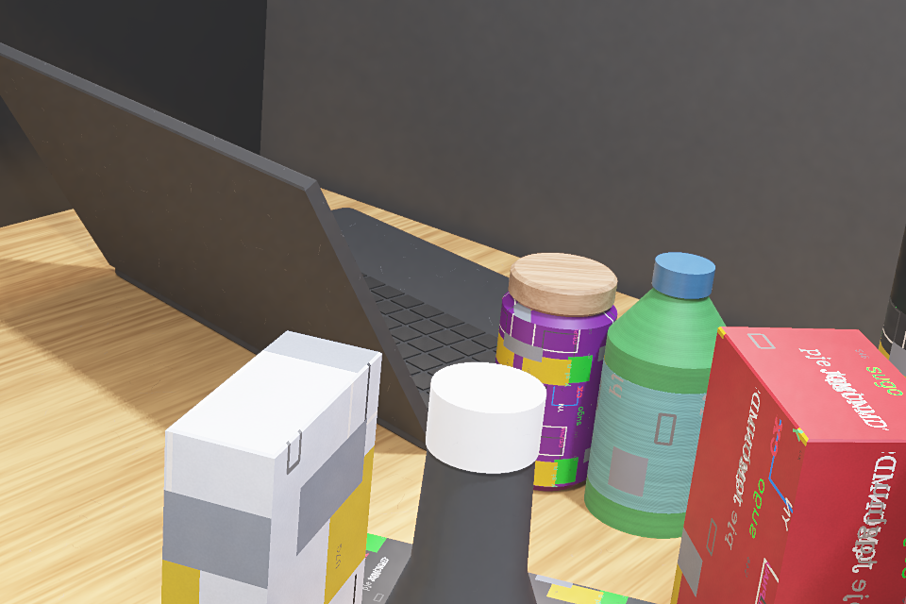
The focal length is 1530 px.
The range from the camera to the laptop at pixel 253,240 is 31.8 in.
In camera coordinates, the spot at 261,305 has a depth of 34.4 in.
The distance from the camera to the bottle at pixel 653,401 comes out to 29.9 in.
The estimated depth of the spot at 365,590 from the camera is 27.6 in.
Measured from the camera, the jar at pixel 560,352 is 30.9 in away.
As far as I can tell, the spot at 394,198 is 48.3 in from the camera.
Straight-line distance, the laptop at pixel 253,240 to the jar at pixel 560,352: 6.8 in.
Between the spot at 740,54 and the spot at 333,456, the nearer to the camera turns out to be the spot at 333,456.
